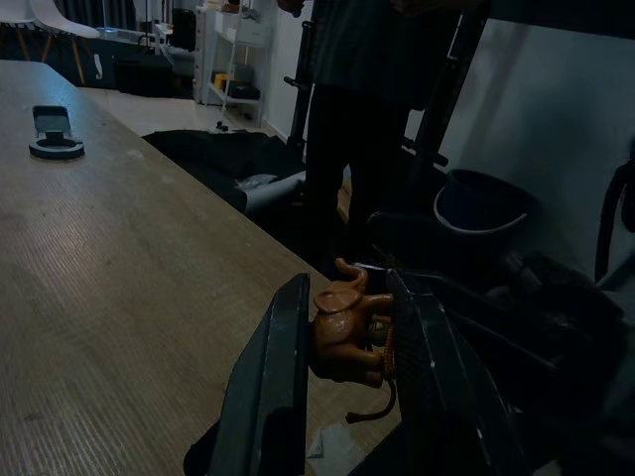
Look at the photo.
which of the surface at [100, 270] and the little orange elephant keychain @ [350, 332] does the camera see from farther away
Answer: The surface at [100, 270].
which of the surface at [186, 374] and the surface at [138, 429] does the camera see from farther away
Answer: The surface at [186, 374].
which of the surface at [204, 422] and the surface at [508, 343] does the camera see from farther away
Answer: The surface at [204, 422].
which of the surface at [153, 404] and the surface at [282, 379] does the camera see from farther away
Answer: The surface at [153, 404].
